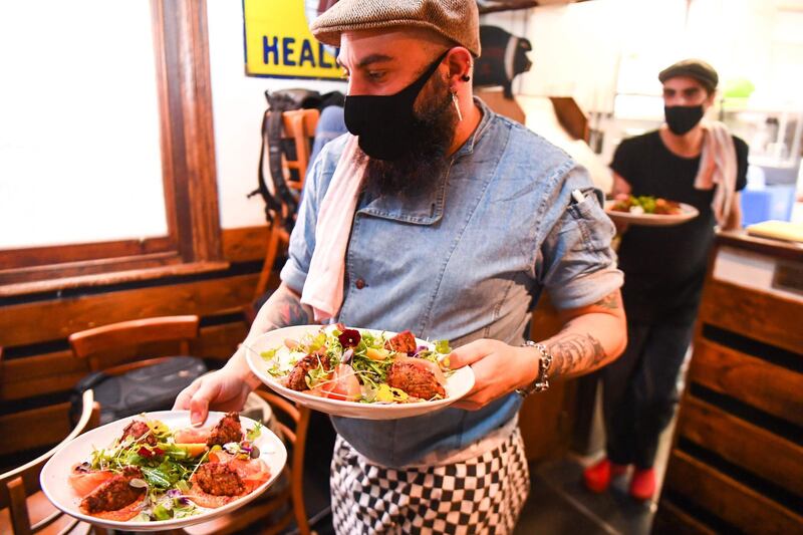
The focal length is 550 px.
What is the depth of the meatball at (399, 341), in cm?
100.5
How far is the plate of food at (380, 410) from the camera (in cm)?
95.1
